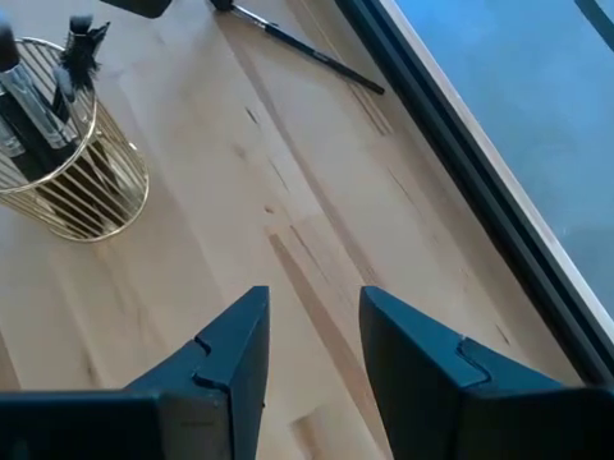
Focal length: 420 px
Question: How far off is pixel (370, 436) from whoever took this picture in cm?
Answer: Around 25.8 cm.

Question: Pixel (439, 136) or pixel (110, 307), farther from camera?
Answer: Pixel (439, 136).

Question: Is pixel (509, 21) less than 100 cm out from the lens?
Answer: No.

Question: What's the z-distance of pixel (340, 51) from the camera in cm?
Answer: Around 32.5 cm.

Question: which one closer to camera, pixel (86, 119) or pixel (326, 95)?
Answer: Pixel (86, 119).

